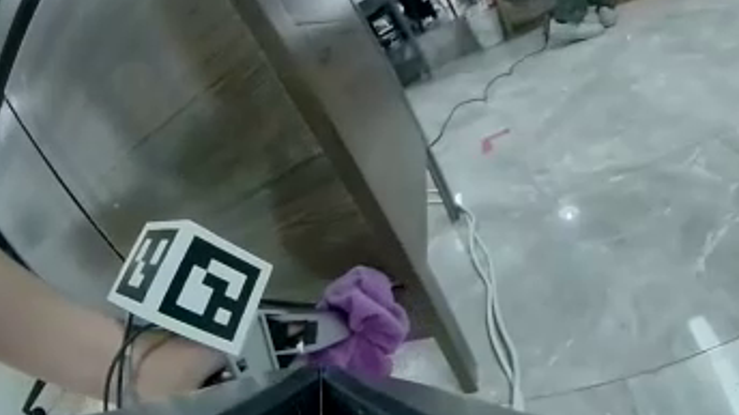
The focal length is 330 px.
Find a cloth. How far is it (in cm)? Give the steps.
Pixel: (366, 317)
Endpoints: (319, 308), (407, 336)
Apparent size = √((407 − 319)² + (336 − 308)²) = 92 px
Physical size ≈ 8.5 cm
Distance = focal length × physical size / apparent size = 330 × 8.5 / 92 = 30.5 cm
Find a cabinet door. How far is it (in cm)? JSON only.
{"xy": [213, 72], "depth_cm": 24.5}
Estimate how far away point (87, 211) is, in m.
0.407
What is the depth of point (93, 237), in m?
0.436
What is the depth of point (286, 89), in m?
0.237
